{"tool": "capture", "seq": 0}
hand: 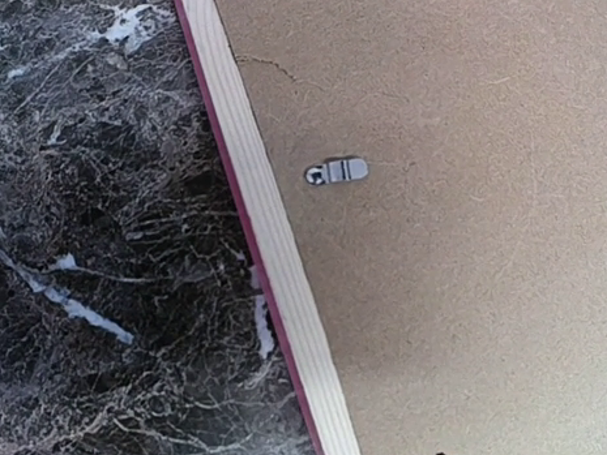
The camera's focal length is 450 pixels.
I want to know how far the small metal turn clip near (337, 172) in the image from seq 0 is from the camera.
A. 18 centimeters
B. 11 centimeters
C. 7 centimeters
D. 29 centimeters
A.

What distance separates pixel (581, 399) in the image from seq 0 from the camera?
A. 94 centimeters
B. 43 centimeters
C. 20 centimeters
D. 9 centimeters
C.

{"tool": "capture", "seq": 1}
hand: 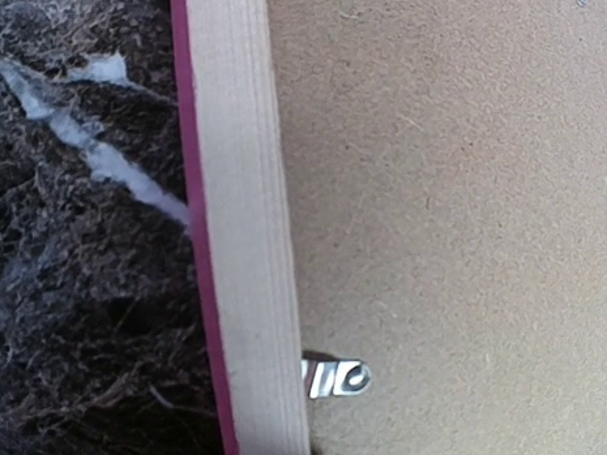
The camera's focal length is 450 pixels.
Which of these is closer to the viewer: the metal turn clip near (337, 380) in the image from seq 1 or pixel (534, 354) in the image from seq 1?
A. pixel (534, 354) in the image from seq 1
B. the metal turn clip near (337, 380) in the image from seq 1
B.

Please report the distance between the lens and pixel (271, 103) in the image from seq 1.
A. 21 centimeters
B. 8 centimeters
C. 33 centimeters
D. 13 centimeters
B.

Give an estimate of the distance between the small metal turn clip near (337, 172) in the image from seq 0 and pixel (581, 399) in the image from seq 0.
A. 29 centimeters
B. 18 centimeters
B.

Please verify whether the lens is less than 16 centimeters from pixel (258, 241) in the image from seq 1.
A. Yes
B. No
A.

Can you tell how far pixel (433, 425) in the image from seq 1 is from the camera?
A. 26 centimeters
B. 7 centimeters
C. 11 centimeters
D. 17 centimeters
C.

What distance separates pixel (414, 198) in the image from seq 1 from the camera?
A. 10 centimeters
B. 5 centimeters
A.

